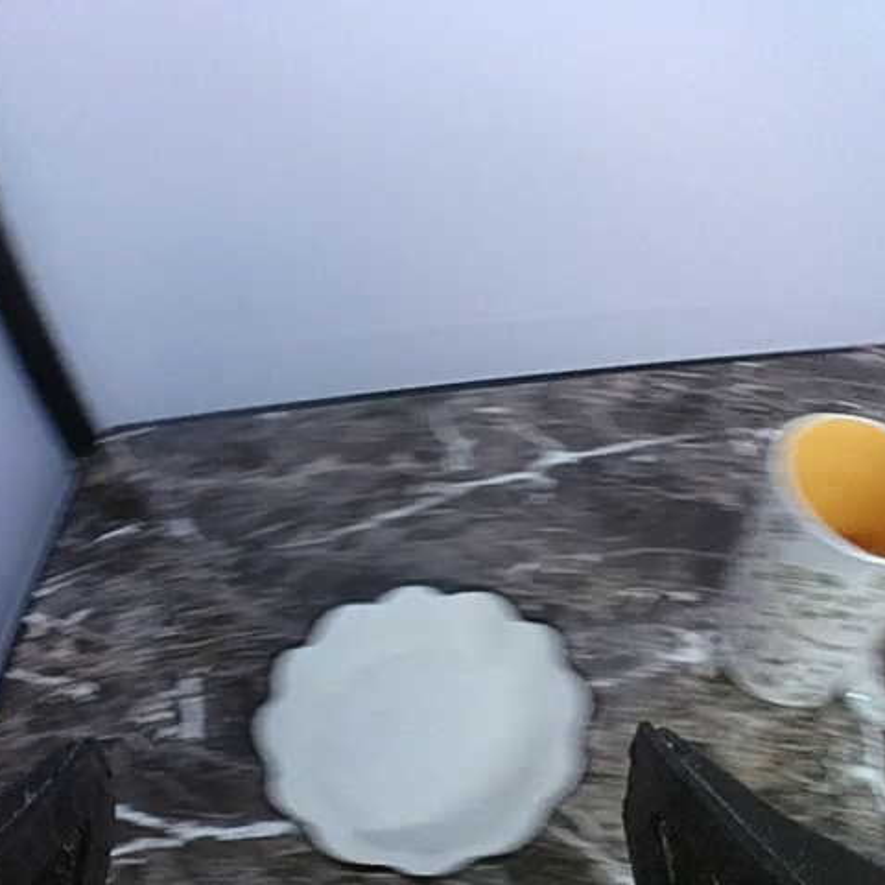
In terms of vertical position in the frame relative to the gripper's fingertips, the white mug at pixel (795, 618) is further up.
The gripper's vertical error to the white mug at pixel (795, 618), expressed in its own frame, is 6.3 cm down.
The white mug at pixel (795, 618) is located 21.4 cm from the end effector's fingertips.
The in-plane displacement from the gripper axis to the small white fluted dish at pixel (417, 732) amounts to 2.5 cm to the right and 14.5 cm down.
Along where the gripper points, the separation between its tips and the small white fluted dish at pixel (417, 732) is 13.2 cm.
